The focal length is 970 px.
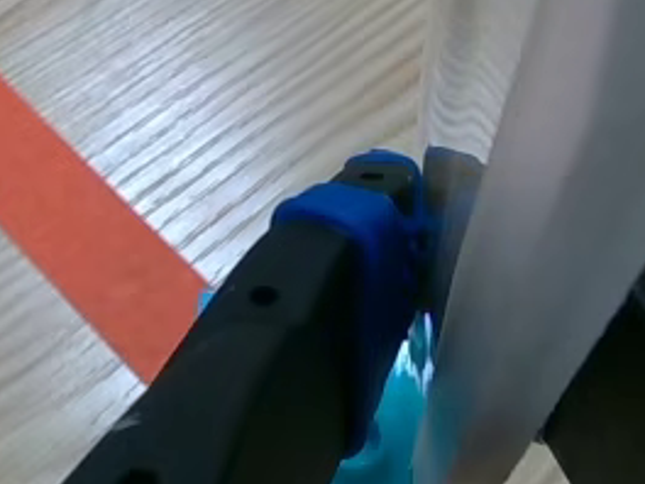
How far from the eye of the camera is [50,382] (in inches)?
6.52

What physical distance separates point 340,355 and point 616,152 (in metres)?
0.069

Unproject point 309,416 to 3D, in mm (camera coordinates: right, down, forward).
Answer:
(-1, 21, 120)

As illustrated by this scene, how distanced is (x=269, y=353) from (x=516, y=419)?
28 millimetres

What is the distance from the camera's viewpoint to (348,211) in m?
0.136

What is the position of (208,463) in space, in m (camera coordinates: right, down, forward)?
(-0.010, 0.020, 0.090)

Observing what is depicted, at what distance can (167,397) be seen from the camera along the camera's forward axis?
100 mm

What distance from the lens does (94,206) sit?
18.3cm

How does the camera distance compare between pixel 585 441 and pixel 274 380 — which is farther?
pixel 585 441

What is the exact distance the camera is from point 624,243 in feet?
0.257

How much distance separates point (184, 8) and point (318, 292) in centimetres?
10.9

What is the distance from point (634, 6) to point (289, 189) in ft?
0.423

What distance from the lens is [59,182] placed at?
7.27 inches

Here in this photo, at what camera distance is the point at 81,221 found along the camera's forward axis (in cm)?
18.1

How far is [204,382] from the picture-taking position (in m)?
0.102

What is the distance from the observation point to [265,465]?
101 mm

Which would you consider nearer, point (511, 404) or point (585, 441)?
point (511, 404)

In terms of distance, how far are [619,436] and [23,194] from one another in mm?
117

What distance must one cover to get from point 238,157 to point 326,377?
73 millimetres

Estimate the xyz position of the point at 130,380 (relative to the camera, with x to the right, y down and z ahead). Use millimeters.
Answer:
(-32, 23, 166)
